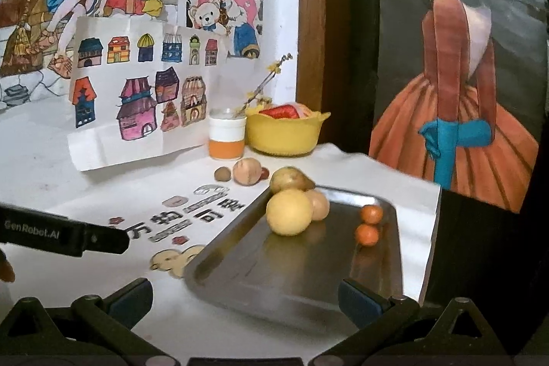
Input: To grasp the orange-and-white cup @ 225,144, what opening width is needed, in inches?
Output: Around 3.0 in, I'd say.
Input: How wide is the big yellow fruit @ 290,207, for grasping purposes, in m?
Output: About 0.057 m across.
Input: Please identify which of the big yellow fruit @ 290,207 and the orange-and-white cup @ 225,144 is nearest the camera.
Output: The big yellow fruit is nearer.
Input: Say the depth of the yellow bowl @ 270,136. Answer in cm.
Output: It's roughly 61.6 cm from the lens.
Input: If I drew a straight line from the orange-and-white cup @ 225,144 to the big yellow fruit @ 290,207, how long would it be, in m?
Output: Somewhere around 0.314 m.
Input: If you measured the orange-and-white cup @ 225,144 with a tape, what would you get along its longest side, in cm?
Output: Maybe 11.5 cm.
